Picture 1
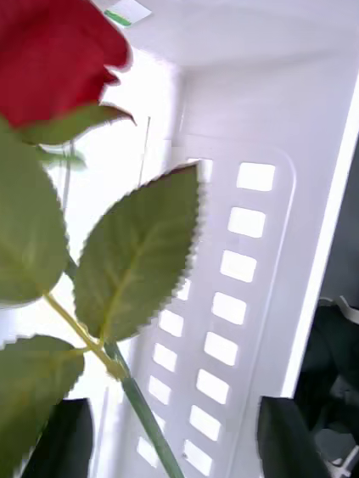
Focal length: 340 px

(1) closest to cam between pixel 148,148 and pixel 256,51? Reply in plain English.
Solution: Looking at pixel 148,148 and pixel 256,51, what sits nearer the lens is pixel 256,51.
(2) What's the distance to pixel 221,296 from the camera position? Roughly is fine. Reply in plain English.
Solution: The picture puts pixel 221,296 at a depth of 0.19 m.
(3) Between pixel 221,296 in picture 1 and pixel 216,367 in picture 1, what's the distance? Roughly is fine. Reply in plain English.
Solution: The segment joining pixel 221,296 in picture 1 and pixel 216,367 in picture 1 has a length of 0.04 m.
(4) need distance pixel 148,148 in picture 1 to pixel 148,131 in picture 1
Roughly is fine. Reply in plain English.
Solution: The actual distance between pixel 148,148 in picture 1 and pixel 148,131 in picture 1 is close to 0.01 m.
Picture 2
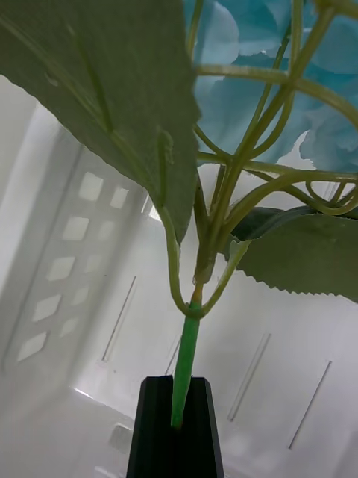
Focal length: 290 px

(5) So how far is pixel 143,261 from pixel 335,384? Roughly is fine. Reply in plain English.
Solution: distance from pixel 143,261 to pixel 335,384 is roughly 0.17 m
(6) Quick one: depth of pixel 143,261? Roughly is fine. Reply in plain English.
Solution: The distance between the camera and pixel 143,261 comes out to 0.23 m.
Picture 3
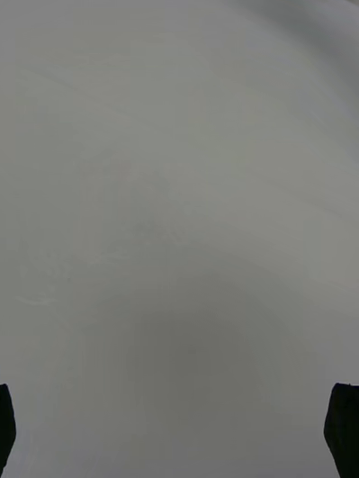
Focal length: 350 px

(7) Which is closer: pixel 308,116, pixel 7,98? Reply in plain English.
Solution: Out of pixel 308,116 and pixel 7,98, closest to the camera is pixel 7,98.
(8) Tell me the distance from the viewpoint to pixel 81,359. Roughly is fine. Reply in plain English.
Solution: The distance from the camera to pixel 81,359 is 0.28 m.
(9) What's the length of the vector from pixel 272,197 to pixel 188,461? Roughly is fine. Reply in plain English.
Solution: Straight-line distance, pixel 272,197 to pixel 188,461: 0.26 m.
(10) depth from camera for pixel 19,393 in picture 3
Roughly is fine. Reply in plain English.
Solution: In camera coordinates, pixel 19,393 in picture 3 has a depth of 0.26 m.
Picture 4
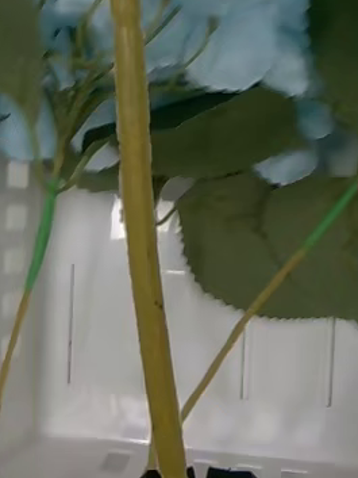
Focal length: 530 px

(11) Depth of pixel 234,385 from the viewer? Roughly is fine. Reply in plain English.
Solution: Pixel 234,385 lies at roughly 0.32 m from the camera.
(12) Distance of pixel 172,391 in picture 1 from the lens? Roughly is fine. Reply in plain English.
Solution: Pixel 172,391 in picture 1 has a depth from the camera of 0.22 m.
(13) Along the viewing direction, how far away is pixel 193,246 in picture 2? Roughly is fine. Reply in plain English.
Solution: Along the camera's viewing axis, pixel 193,246 in picture 2 is 0.23 m out.
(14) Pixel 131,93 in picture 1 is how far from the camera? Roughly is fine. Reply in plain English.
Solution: The z-distance from the camera to pixel 131,93 in picture 1 is 0.19 m.
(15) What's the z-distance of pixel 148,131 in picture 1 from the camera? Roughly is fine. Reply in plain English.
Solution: From the look of it, pixel 148,131 in picture 1 is 0.21 m from the camera.
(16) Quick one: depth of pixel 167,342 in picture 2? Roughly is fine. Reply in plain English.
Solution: The distance from the camera to pixel 167,342 in picture 2 is 0.23 m.
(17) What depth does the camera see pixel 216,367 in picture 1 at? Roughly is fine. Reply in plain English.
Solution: The camera sees pixel 216,367 in picture 1 at a depth of 0.20 m.
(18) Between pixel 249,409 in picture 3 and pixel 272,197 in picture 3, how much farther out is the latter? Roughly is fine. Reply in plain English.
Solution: The difference in camera distance, pixel 272,197 in picture 3 minus pixel 249,409 in picture 3, is 0.09 m.
